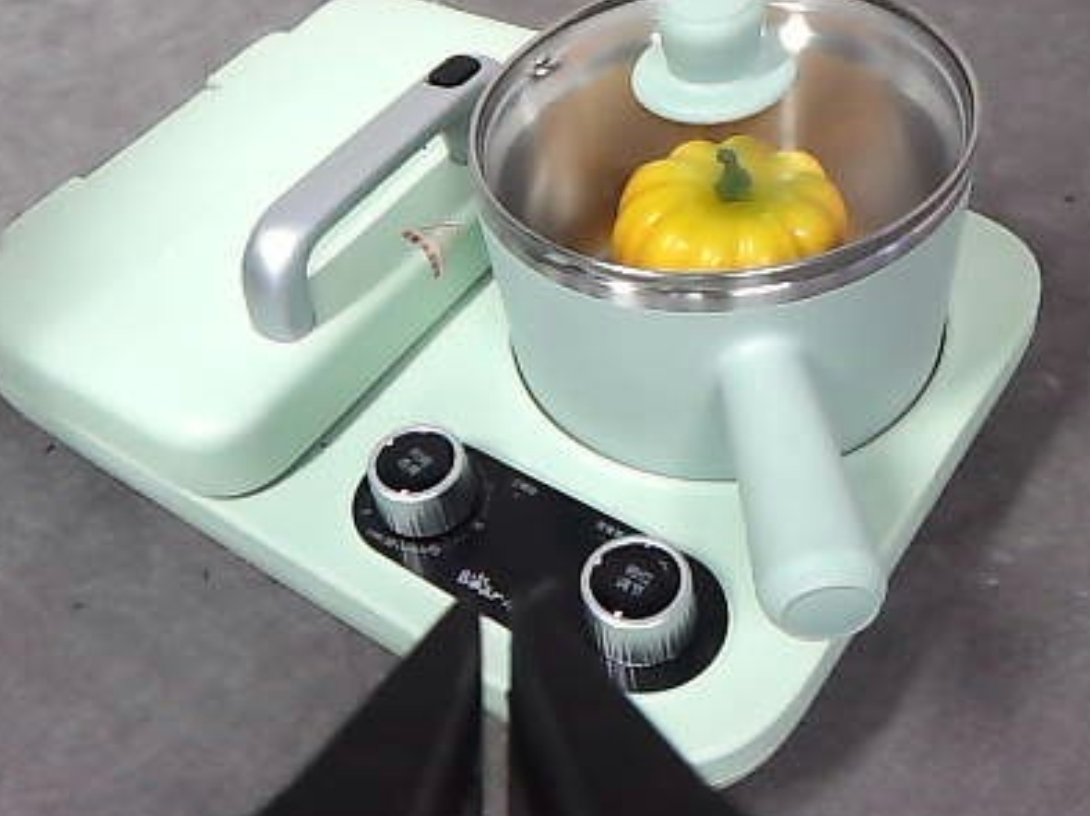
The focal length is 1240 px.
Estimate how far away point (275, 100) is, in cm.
53.7
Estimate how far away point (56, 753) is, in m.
0.44
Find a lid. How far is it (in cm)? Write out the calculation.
Position in the image: (828, 109)
Opposite edges: (474, 141), (972, 141)
Size in pixels = 972 − 474 = 498 px
Physical size ≈ 15.3 cm
Depth = focal length × physical size / size in pixels = 1240 × 15.3 / 498 = 38.1 cm
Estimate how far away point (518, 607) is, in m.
0.38
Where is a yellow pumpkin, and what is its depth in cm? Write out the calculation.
Position in the image: (717, 206)
Opposite edges: (617, 212), (840, 193)
Size in pixels = √((840 − 617)² + (212 − 193)²) = 224 px
Physical size ≈ 7.5 cm
Depth = focal length × physical size / size in pixels = 1240 × 7.5 / 224 = 41.5 cm
